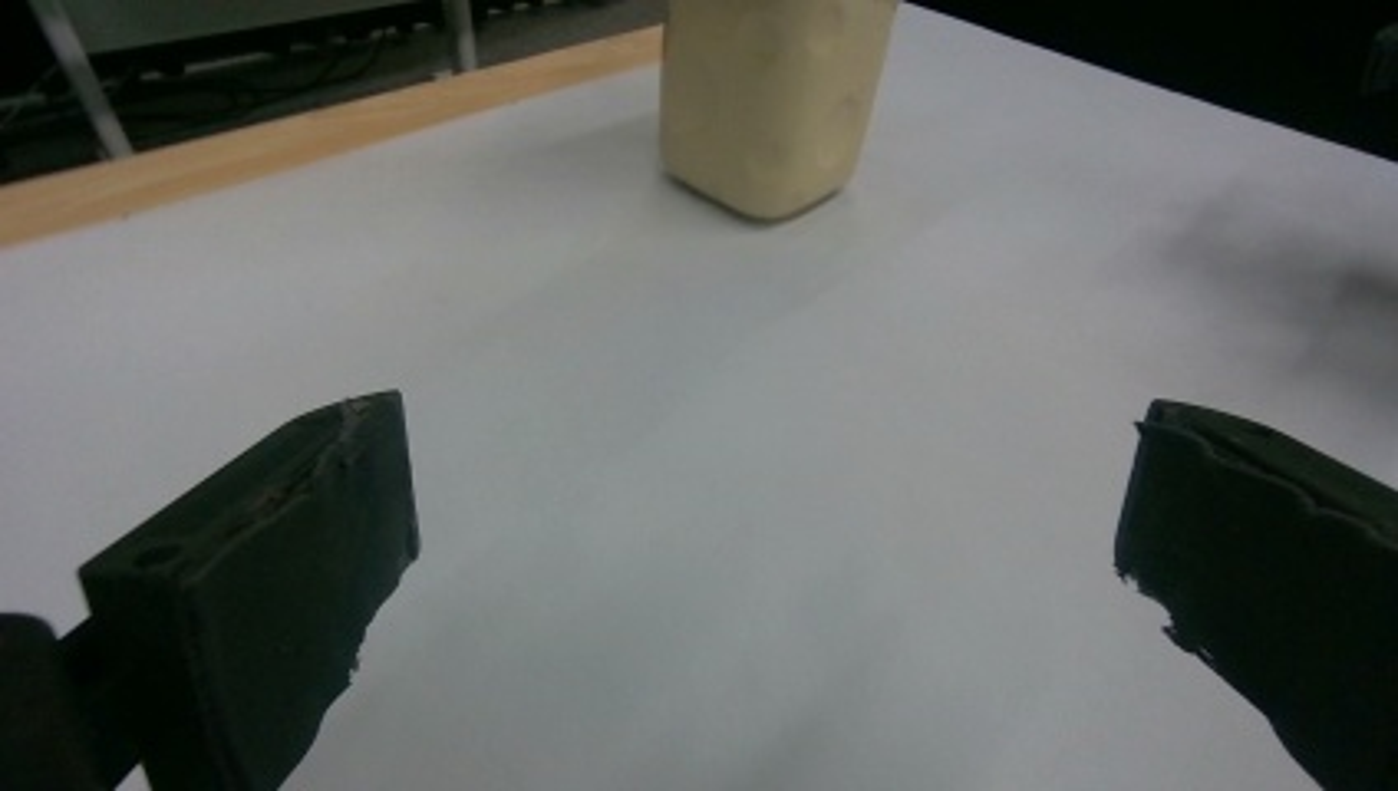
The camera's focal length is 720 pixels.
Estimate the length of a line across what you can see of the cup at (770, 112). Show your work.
True size: about 9.6 cm
Edges: (661, 112), (868, 112)
Apparent size = 868 - 661 = 207 px
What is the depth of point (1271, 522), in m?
0.068
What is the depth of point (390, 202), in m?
0.326
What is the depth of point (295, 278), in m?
0.281
